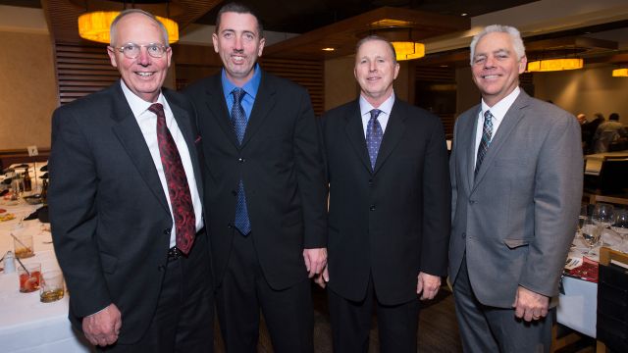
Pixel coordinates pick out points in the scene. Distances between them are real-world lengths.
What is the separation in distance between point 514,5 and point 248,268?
737cm

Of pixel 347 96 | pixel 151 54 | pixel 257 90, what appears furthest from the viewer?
pixel 347 96

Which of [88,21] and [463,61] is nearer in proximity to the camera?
[88,21]

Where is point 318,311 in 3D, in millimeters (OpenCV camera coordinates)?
(40, 1220, 3857)

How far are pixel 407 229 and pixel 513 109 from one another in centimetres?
74

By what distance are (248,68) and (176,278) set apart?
103 cm

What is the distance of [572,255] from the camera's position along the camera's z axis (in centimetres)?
254

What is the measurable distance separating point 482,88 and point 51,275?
223cm

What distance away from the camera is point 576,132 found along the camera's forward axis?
1772 mm

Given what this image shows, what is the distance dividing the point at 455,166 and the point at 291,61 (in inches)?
364

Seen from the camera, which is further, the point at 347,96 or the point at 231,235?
the point at 347,96

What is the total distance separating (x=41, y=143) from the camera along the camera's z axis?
377 inches

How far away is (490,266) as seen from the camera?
193 cm

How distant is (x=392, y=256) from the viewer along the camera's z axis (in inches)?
82.7

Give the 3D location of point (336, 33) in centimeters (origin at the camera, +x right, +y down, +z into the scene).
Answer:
(37, -242, 722)

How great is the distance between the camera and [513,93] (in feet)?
6.45

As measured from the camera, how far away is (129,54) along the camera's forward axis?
1.75m

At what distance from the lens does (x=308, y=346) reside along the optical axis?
221 cm

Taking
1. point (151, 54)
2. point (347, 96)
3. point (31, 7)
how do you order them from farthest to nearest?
point (347, 96)
point (31, 7)
point (151, 54)

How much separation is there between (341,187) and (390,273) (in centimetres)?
48

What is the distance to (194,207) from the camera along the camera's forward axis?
1.93 metres

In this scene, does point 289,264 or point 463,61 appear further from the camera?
point 463,61

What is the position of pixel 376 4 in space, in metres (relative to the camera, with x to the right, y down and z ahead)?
(1.04, -2.87, 7.12)
